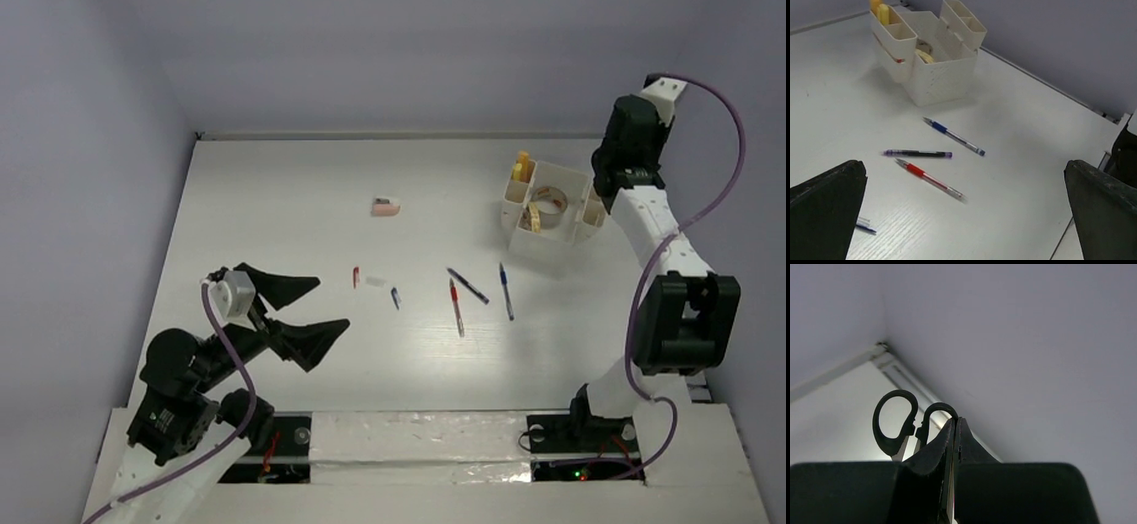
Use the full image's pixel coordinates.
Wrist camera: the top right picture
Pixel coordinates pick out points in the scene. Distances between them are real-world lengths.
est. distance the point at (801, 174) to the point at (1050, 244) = 38 centimetres
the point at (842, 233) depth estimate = 13 centimetres
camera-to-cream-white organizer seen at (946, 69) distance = 64 centimetres
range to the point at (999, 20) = 92 centimetres
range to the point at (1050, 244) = 51 centimetres
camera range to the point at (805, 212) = 10 centimetres
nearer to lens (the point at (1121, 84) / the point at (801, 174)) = the point at (801, 174)
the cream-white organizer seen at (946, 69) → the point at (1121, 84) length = 45 centimetres
